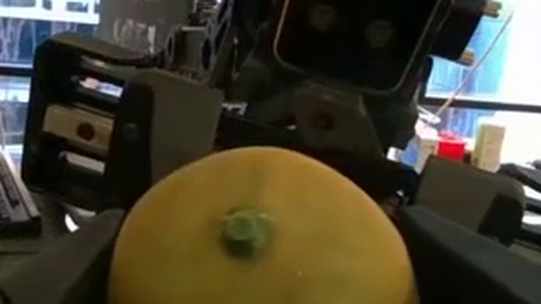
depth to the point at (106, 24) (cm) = 130.7
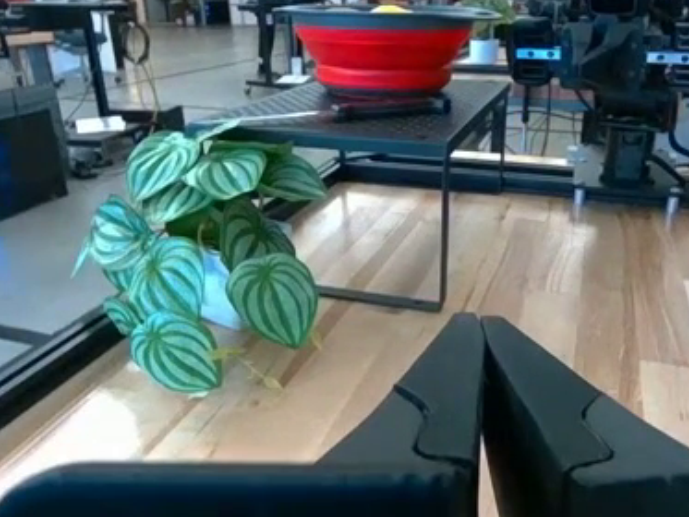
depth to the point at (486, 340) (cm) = 9.2
